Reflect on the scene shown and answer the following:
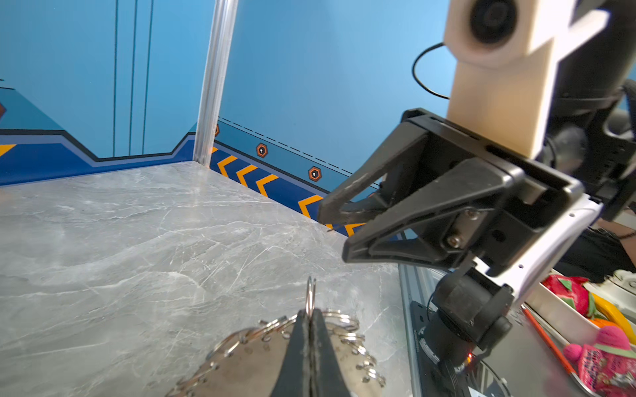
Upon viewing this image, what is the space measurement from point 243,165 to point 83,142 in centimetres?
39.0

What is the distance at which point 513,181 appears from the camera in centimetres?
10.3

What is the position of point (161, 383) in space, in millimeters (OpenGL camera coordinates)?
(-146, -175, -220)

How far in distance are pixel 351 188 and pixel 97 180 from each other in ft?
1.93

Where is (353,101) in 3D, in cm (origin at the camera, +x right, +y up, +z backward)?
(12.2, 24.5, -62.6)

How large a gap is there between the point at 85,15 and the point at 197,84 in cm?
29.0

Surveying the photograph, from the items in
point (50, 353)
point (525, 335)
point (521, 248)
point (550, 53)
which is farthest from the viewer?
point (525, 335)

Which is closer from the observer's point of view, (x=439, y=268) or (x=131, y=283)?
(x=439, y=268)

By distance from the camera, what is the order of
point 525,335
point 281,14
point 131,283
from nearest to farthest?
1. point 131,283
2. point 525,335
3. point 281,14

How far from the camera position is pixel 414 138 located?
0.13 meters

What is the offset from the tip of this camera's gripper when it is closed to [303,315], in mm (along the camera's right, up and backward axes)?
(-2, 7, 7)

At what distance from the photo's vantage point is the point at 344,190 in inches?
4.87

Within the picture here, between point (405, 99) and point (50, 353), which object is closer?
point (50, 353)

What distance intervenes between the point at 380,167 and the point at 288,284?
12.77 inches

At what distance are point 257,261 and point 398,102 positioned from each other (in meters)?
0.51

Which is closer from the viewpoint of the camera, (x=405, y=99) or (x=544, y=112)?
(x=544, y=112)

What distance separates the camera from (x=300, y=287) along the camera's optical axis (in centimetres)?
39.7

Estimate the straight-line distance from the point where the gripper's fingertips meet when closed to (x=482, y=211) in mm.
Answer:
97

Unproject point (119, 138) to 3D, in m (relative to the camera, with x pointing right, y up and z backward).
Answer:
(-0.471, 0.129, -0.553)

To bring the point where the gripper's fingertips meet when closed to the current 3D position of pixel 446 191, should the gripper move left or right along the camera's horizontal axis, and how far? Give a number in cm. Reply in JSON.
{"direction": "right", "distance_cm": 6.6}

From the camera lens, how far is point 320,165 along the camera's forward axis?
0.69 m

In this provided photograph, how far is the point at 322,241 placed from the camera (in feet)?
1.86

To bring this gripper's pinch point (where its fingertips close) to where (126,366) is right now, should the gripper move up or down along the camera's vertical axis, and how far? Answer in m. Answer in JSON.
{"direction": "down", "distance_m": 0.111}

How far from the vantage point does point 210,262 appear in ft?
1.25

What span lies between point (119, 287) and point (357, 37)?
27.29 inches

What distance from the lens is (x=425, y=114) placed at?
0.519 feet

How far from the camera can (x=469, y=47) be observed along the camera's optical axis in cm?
10.0
